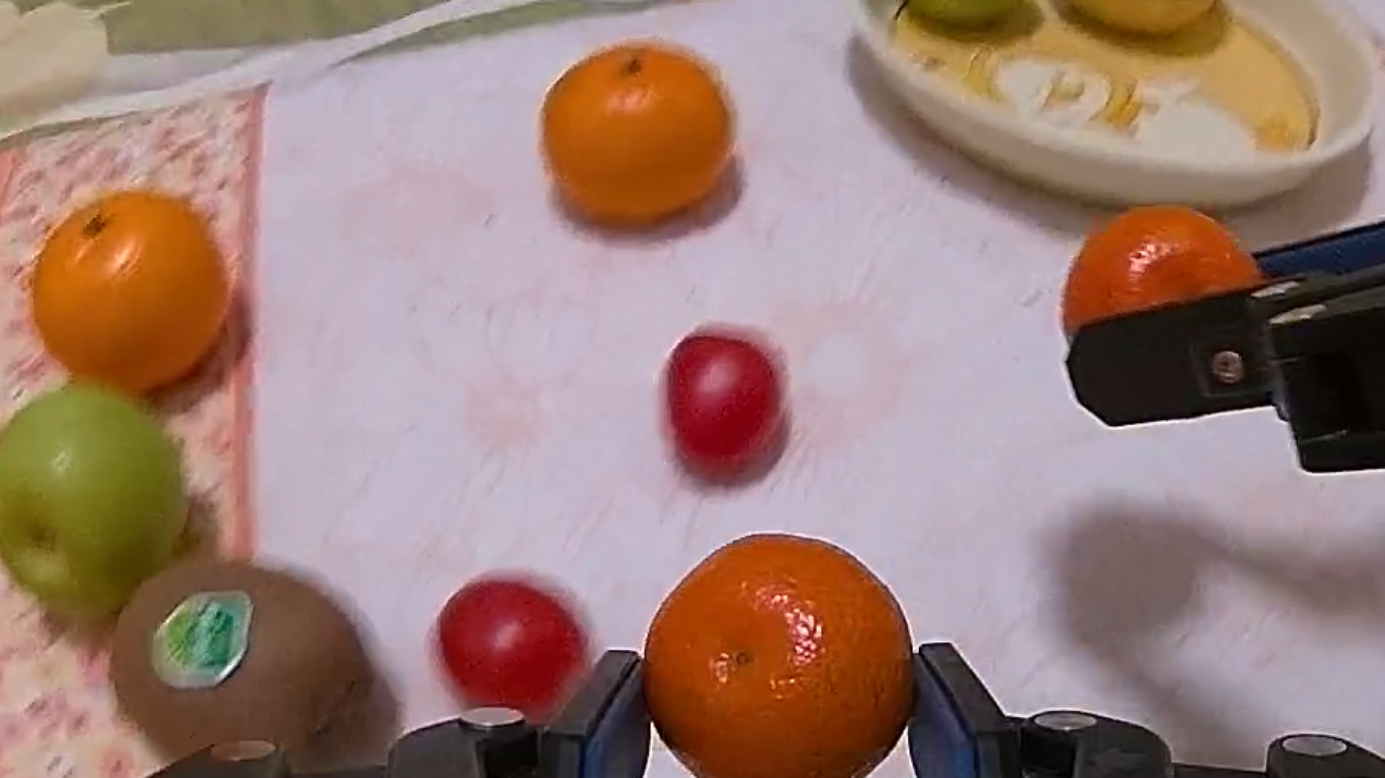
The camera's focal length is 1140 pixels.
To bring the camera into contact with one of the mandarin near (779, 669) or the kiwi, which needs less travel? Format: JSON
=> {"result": "the mandarin"}
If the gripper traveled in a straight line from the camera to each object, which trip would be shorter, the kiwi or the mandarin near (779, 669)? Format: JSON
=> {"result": "the mandarin"}
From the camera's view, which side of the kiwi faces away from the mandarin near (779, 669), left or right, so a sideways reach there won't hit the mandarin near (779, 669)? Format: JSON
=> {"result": "left"}
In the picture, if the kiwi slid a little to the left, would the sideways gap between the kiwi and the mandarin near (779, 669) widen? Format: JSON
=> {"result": "yes"}
